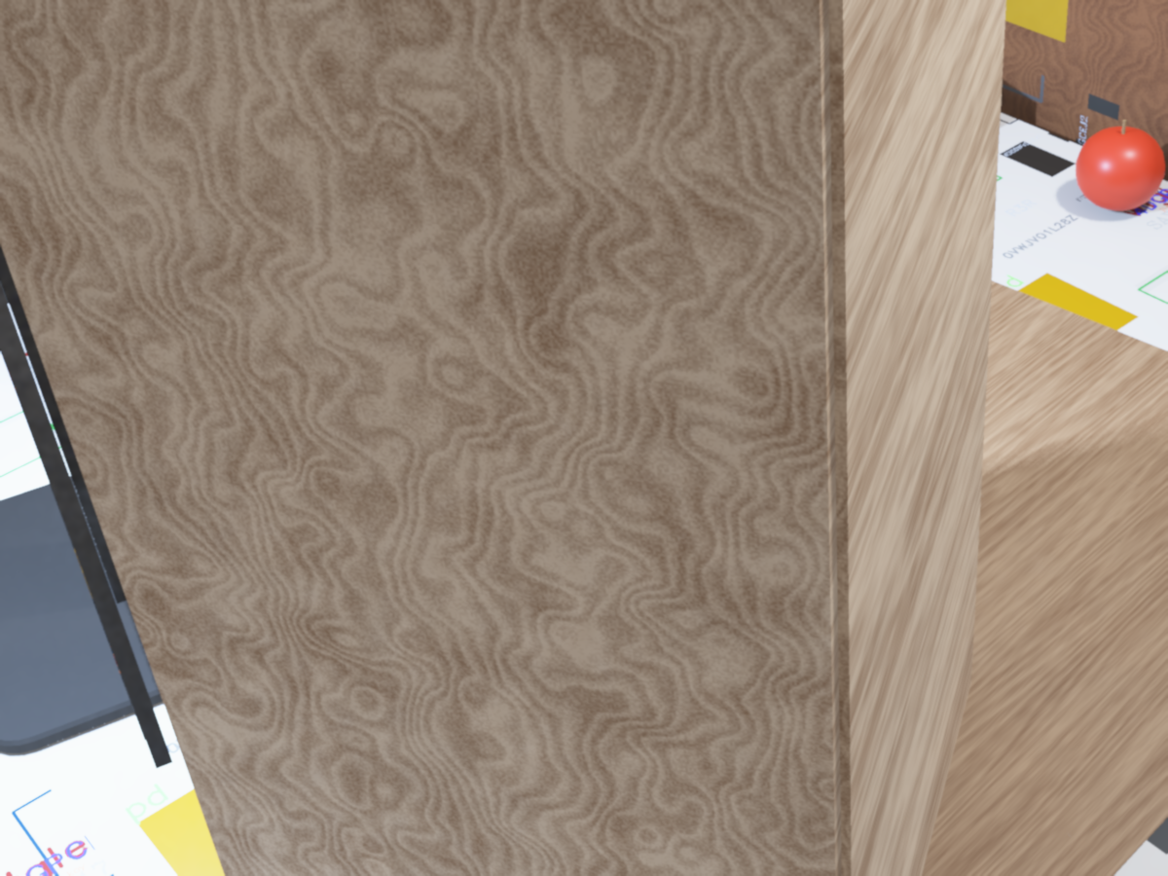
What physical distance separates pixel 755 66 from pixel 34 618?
2.368 ft

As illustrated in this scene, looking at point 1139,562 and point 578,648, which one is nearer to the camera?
point 578,648

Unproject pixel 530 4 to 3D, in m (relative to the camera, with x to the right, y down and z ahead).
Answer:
(-0.013, -0.109, 0.446)

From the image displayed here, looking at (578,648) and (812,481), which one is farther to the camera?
(578,648)

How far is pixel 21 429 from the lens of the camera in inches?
47.03

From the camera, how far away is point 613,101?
0.455m

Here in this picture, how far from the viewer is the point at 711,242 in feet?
1.548

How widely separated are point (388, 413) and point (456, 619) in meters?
0.088

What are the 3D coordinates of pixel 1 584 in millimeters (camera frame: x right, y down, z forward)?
(-346, 87, 1056)

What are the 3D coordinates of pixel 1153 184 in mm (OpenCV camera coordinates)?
(398, -177, 1243)

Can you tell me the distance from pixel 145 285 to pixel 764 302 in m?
0.201

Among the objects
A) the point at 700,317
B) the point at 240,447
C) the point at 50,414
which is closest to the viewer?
the point at 700,317

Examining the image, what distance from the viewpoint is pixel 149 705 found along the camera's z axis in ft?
2.593

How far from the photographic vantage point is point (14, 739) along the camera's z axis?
0.955 m

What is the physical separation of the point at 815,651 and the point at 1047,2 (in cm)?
92.5

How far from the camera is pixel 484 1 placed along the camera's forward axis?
45.0 centimetres

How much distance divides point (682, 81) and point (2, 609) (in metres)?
0.722

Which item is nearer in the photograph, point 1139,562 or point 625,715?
point 625,715

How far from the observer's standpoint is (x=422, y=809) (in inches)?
26.83

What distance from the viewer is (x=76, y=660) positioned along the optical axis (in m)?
0.998

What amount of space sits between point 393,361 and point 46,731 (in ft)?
1.677

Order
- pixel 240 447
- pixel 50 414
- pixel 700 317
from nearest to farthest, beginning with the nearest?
1. pixel 700 317
2. pixel 240 447
3. pixel 50 414

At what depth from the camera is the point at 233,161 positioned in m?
0.512
